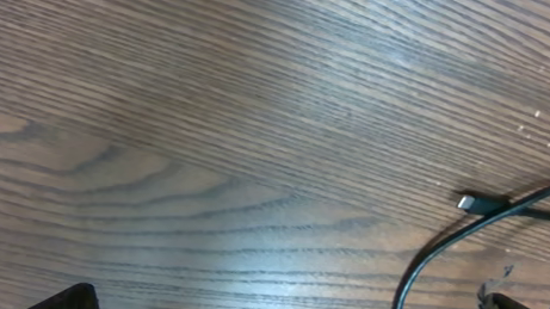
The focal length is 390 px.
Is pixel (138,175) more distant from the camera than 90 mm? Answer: yes
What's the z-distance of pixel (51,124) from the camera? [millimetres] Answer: 196
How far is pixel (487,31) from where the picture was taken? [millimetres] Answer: 186
